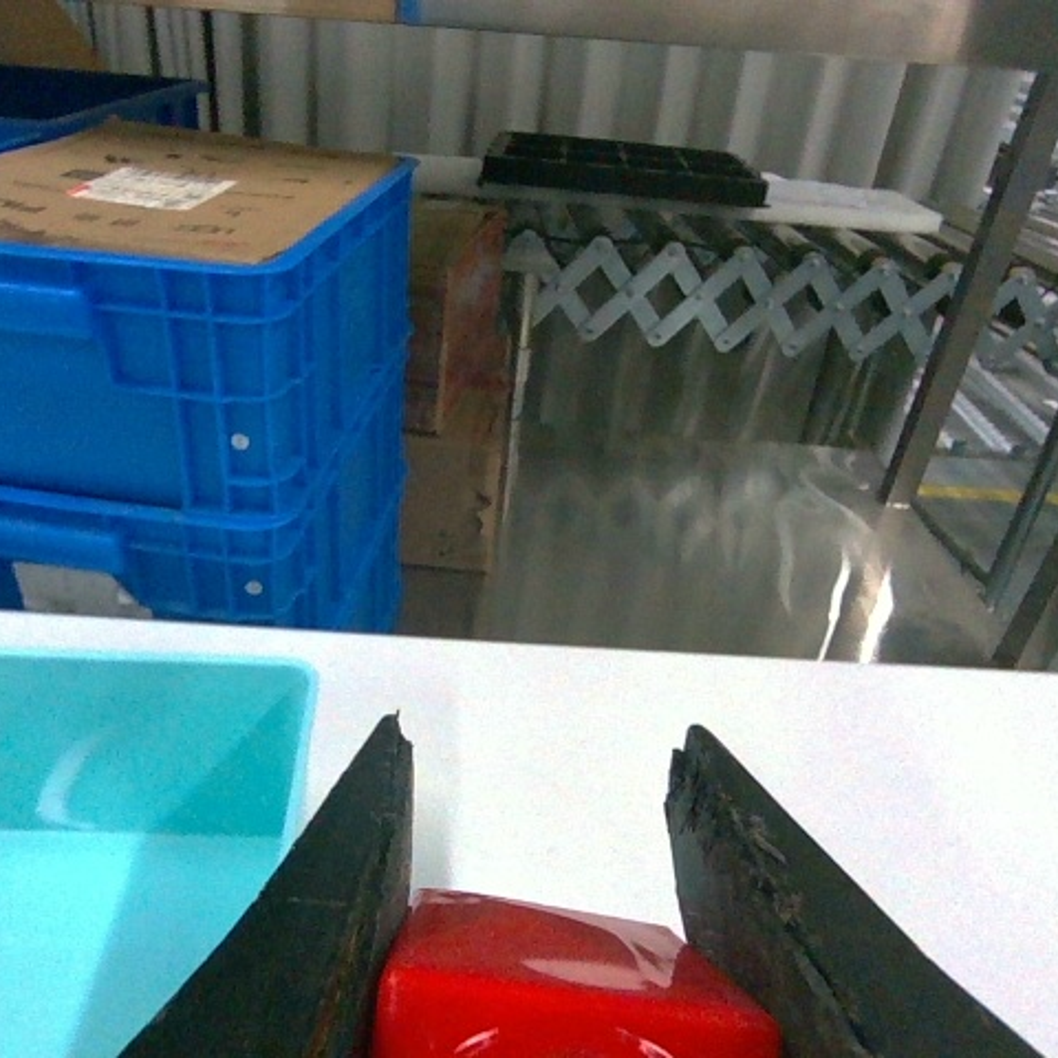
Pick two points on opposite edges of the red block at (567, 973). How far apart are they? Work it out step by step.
Actual span ≈ 3.1 cm
Edges: (382, 973), (719, 973)
Span in pixels = 719 - 382 = 337 px
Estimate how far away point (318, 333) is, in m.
0.569
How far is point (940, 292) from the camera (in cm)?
133.3
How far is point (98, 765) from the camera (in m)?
0.381
